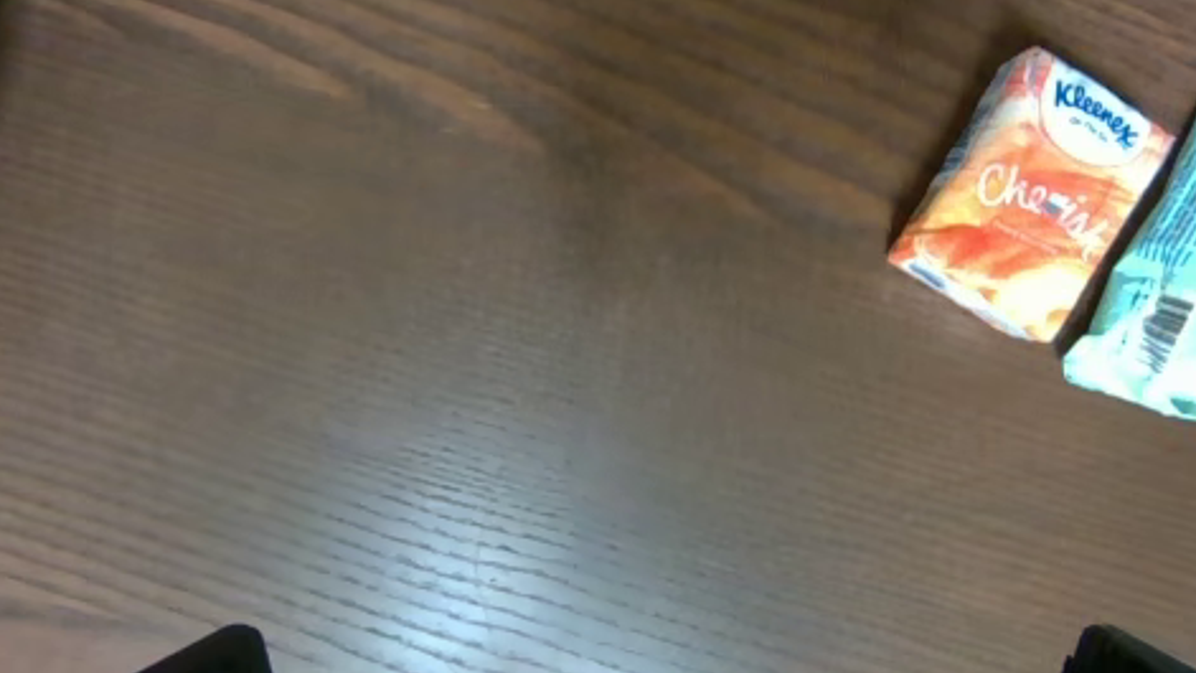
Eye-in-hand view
**Question:** In a right-to-left scan of the image, is the orange Kleenex pack met after or before the midpoint?
**Answer:** before

**Question:** Starting from the centre of the picture, which direction leads away from the orange Kleenex pack, right or left?
**Answer:** left

